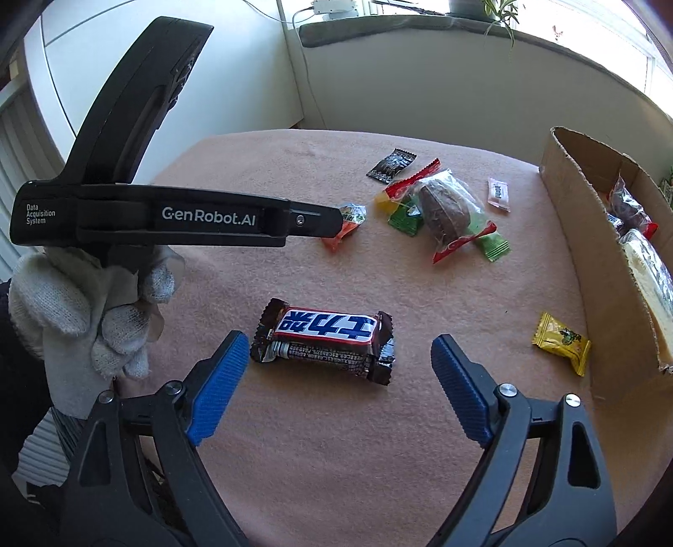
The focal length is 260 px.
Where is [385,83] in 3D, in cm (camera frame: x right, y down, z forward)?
(12.5, -47.8, 55.1)

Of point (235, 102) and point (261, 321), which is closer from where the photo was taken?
point (261, 321)

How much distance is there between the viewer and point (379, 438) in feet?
0.354

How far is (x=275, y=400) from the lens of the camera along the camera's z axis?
0.128 meters

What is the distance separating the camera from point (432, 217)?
165 millimetres

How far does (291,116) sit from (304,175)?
1.903 ft

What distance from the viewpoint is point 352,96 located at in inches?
24.50

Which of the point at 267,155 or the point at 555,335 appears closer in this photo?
the point at 555,335

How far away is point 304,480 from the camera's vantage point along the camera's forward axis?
0.097 meters

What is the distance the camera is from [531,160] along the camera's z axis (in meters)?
0.509

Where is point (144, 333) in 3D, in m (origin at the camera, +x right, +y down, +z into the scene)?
(-0.103, 0.036, 0.107)

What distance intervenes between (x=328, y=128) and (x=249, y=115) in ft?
0.901

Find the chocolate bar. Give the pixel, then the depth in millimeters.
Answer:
(325, 339), 129 millimeters

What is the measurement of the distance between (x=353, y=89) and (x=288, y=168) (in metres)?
0.505

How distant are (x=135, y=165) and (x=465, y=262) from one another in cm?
19.7

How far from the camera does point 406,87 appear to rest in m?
0.538

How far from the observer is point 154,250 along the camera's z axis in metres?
0.106

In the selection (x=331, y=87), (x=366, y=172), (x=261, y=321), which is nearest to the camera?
(x=261, y=321)
